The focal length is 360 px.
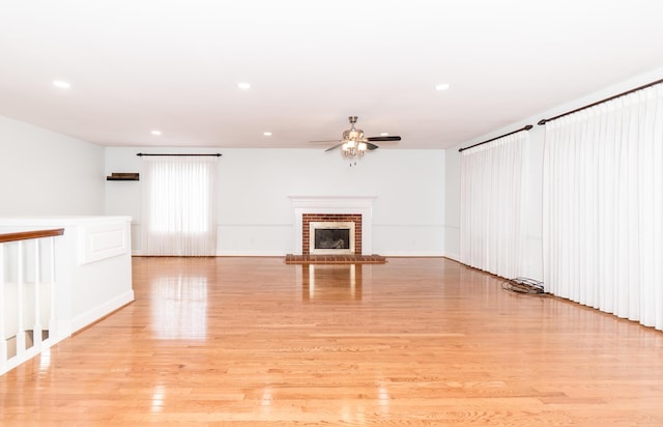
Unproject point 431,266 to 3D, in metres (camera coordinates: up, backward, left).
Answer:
(-1.05, -7.11, -1.97)

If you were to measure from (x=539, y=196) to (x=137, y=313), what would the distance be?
5.44 m

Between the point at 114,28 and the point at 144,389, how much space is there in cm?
255

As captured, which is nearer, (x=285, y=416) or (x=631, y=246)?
(x=285, y=416)

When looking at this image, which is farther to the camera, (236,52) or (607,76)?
(607,76)

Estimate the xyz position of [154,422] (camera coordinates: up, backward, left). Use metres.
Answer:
(-1.12, -1.92, 0.94)

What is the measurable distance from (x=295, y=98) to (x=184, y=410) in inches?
137

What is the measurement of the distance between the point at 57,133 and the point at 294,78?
5441 millimetres

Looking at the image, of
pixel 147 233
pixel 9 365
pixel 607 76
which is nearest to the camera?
pixel 9 365

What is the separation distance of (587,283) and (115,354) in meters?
4.89

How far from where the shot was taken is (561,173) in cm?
464

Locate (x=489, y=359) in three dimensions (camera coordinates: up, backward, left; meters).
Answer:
(-1.11, -2.74, -1.20)

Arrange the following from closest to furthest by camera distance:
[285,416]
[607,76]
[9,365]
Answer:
[285,416]
[9,365]
[607,76]

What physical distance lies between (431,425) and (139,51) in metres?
3.50

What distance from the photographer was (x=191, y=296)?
4.60 metres

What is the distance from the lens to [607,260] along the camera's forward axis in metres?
3.96

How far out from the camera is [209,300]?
4457mm

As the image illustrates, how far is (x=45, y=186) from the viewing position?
6.32m

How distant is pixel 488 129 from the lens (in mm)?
6227

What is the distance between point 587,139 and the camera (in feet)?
13.9

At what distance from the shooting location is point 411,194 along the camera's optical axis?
28.0ft

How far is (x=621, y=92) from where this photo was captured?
3840 mm
